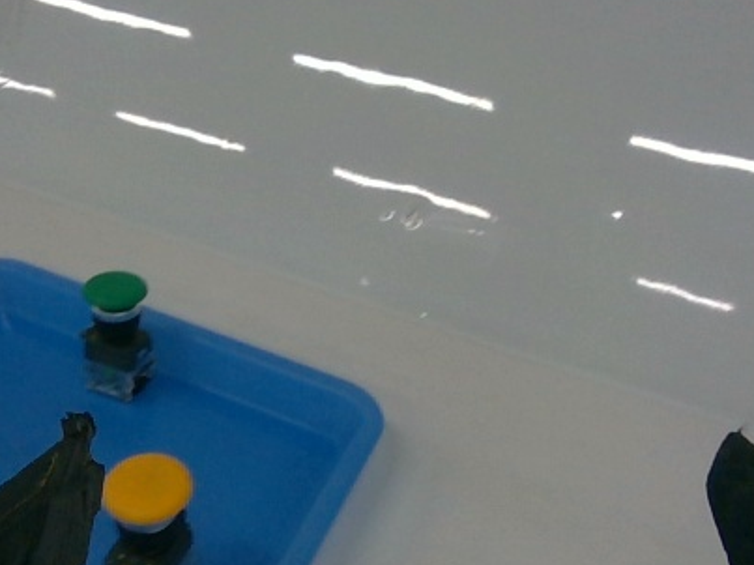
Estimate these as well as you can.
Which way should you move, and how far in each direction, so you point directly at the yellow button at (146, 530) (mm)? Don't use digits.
left ninety-one millimetres; down one hundred seventy-five millimetres
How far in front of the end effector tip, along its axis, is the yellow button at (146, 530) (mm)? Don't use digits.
one hundred forty-two millimetres
